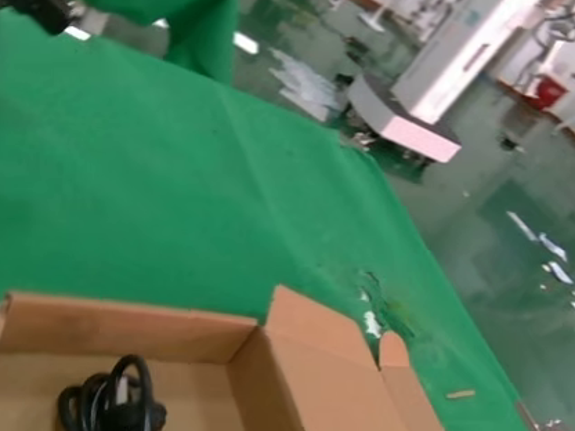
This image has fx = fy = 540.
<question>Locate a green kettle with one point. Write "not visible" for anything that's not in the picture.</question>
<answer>not visible</answer>
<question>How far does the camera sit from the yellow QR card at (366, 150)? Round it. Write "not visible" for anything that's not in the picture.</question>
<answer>not visible</answer>
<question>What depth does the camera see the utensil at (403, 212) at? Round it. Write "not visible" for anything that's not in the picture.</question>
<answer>not visible</answer>
